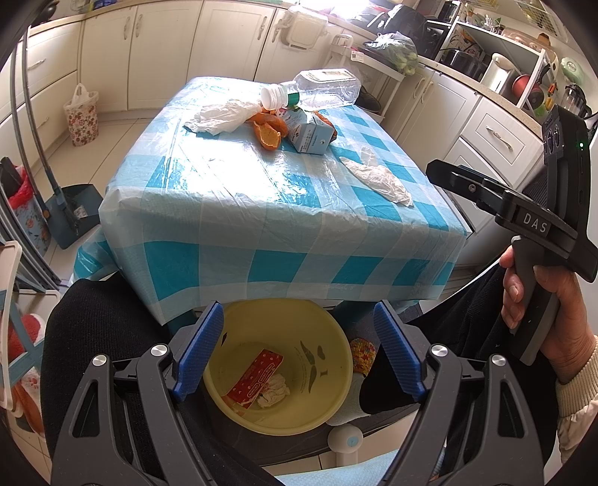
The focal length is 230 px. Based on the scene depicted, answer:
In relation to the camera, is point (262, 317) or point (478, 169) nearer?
point (262, 317)

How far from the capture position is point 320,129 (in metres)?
0.271

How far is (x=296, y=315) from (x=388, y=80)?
1291 mm

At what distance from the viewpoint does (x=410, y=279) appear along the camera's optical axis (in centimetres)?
33.9

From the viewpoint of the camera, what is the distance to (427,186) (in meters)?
0.367

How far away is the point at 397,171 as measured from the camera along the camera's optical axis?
36.4 centimetres

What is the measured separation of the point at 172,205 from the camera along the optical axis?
168mm

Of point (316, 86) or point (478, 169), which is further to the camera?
point (478, 169)

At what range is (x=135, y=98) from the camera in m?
0.859

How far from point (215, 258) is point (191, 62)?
1198 mm

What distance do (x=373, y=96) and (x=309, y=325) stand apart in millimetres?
1267

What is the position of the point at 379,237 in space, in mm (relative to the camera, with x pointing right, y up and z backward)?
(92, 6, -247)

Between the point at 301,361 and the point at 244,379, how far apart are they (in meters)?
0.142

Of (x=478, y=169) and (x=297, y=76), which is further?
(x=478, y=169)

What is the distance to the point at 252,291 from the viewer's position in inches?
10.42

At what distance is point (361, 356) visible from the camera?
0.502 m

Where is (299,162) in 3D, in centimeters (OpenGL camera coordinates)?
(0.3, 9.9, -27.1)

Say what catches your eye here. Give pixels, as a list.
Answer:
- dustpan (73,213)
